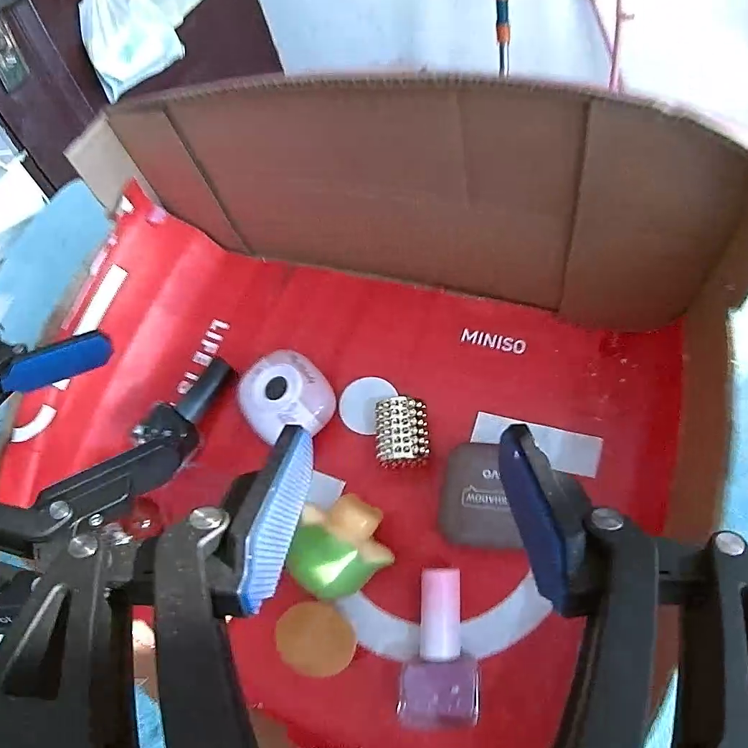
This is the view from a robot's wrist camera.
If the camera moved only as far as the gold studded cylinder at x=400, y=419 is away, would it still fall short of the pink nail polish bottle at x=439, y=684?
(A) yes
(B) no
Answer: B
With focus locked on the pink nail polish bottle at x=439, y=684, does the gold studded cylinder at x=400, y=419 sit behind the focus or in front of the focus?
(A) behind the focus
(B) in front of the focus
Answer: A
